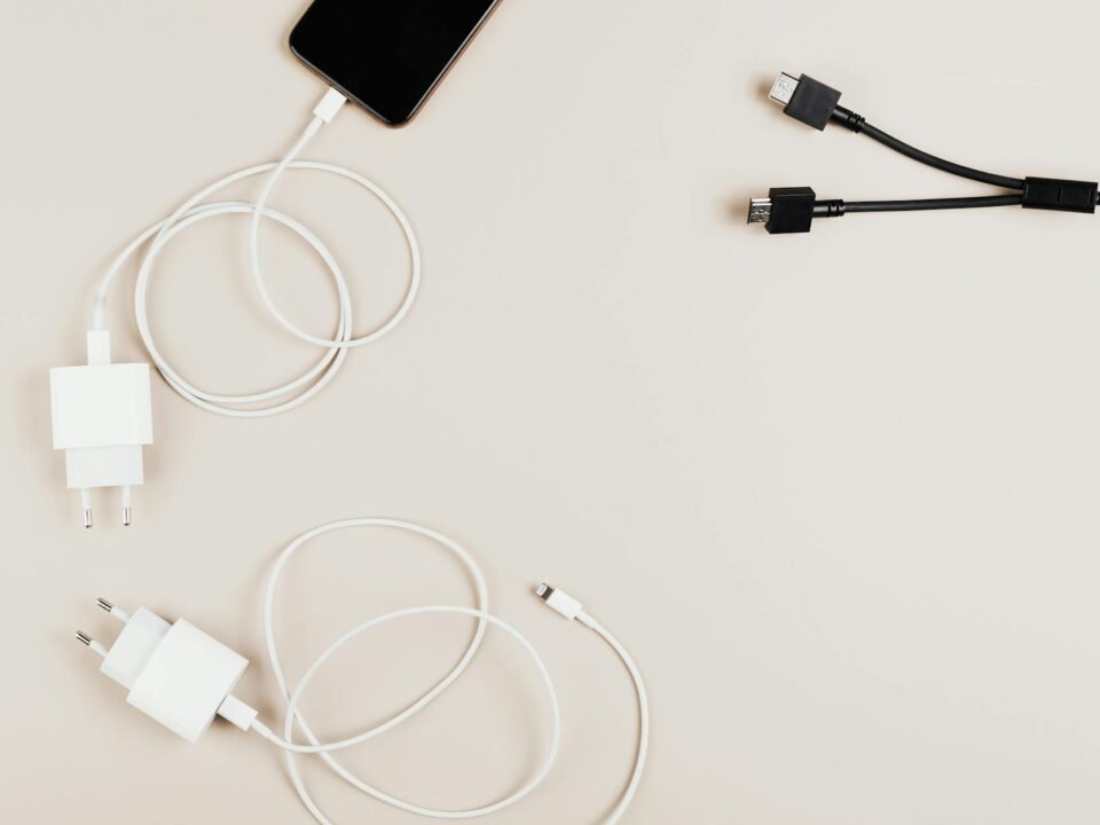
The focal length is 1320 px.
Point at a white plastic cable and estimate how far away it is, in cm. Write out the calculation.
Location: (257, 212)
Opposite edges: (160, 372), (369, 180)
Size in the image = sqrt((369 - 160)^2 + (372 - 180)^2) = 284 px
Actual size ≈ 13.5 cm
Depth = focal length * actual size / size in the image = 1320 * 13.5 / 284 = 62.7 cm
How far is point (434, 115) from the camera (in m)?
0.63
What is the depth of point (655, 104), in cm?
63.3
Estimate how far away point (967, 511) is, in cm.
63.5
